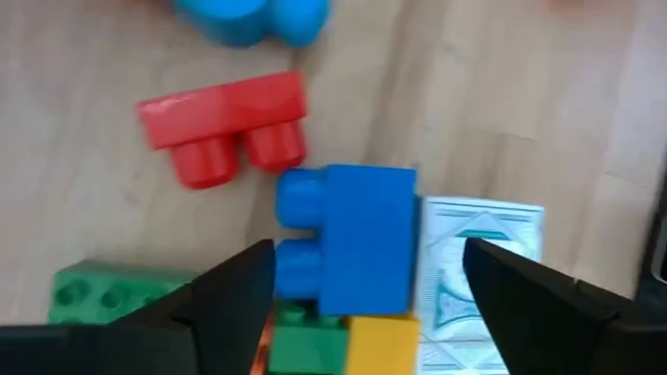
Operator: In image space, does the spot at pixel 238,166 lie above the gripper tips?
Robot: Yes.
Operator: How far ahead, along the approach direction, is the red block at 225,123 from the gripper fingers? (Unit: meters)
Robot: The red block at 225,123 is 0.047m ahead.
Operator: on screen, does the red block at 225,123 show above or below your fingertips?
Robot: The red block at 225,123 appears above the fingertips in the image.
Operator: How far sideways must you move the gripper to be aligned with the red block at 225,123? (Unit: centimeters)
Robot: I'd say 5.7cm to the left.
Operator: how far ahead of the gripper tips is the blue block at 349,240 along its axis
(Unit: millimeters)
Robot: Approx. 38mm.
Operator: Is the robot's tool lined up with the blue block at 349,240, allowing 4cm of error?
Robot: Yes
